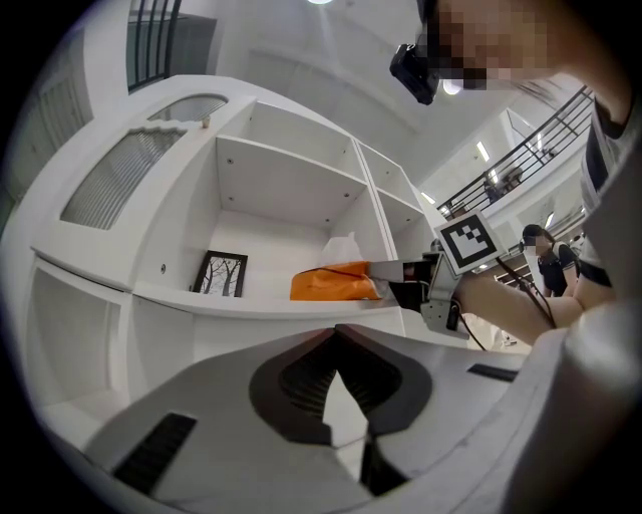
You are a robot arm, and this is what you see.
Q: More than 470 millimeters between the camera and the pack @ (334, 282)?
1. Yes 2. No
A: 2
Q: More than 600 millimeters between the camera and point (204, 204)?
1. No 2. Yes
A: 1
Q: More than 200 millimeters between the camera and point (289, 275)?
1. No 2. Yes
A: 2
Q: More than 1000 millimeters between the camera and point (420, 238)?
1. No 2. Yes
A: 1
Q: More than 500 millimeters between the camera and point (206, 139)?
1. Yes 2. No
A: 2
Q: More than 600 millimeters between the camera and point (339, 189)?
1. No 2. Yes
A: 1
